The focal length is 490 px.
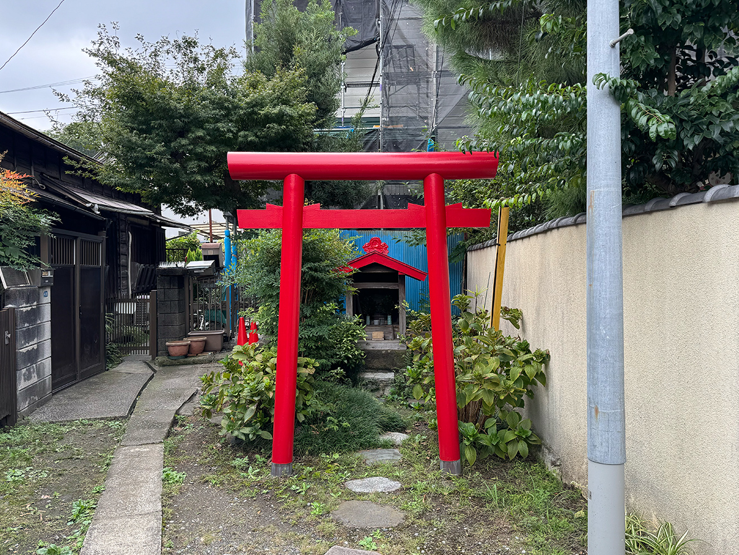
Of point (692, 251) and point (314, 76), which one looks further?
point (314, 76)

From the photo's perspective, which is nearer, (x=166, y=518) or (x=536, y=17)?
(x=166, y=518)

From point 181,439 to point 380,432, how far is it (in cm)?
217

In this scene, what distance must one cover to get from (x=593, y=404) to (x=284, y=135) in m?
10.1

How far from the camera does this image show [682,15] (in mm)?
2862

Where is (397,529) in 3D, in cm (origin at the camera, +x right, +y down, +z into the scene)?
(19, 172, 337)

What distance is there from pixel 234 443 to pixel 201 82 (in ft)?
29.9

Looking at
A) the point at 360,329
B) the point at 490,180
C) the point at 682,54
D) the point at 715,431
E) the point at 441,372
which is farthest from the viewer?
the point at 490,180

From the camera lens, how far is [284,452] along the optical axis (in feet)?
14.2

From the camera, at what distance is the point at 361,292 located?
8984mm

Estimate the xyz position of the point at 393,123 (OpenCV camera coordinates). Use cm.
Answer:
(66, -427, 1371)

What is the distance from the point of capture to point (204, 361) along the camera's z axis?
9.01 m

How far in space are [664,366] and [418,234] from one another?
22.9 ft

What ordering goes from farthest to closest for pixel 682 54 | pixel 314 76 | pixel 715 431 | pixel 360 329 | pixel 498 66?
pixel 314 76 → pixel 360 329 → pixel 498 66 → pixel 682 54 → pixel 715 431

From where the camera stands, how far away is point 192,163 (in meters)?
10.4

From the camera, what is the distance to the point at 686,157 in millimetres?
3120

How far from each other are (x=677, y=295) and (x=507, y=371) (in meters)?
2.06

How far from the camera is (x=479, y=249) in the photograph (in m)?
8.49

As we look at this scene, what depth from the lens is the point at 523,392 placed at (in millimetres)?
4284

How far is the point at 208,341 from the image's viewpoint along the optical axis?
9464mm

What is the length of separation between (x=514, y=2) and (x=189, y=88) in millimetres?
8731

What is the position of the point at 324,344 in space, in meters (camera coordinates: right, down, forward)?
(-0.53, 0.79, 5.82)

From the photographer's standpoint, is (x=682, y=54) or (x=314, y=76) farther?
(x=314, y=76)
